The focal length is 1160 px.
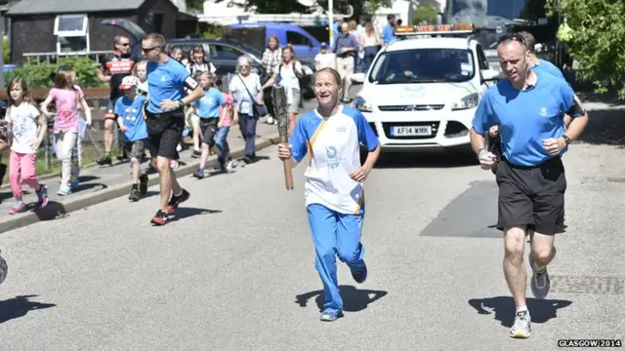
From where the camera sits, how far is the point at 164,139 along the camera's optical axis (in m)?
12.1

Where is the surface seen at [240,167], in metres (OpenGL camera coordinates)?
(-1.08, 0.13, -17.58)

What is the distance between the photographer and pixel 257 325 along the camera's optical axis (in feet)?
24.7

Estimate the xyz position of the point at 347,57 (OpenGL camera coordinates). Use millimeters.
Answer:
(801, 2740, -26859)

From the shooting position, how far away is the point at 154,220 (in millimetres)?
12094

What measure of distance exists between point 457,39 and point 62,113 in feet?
22.9

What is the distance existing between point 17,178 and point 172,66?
84.9 inches

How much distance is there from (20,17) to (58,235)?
2850cm

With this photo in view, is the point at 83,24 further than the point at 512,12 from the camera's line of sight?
Yes

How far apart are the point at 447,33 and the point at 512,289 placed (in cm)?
1467

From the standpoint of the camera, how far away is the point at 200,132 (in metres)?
18.5

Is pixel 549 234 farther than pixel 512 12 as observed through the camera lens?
No

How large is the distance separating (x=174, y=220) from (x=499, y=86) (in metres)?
6.03

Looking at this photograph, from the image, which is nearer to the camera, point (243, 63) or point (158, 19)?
point (243, 63)

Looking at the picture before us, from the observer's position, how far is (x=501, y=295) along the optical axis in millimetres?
8266

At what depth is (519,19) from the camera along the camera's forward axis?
2739 cm

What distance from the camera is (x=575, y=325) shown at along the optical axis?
7328 millimetres

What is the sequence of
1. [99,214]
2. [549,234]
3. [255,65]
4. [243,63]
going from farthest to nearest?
[255,65] → [243,63] → [99,214] → [549,234]

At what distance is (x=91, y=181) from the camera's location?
15492mm

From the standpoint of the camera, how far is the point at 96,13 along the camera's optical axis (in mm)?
37531

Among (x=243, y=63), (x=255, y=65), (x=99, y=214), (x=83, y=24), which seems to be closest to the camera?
(x=99, y=214)

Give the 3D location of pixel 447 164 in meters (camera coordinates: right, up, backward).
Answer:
(1.97, 0.16, -16.94)

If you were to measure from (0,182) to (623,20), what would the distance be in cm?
985
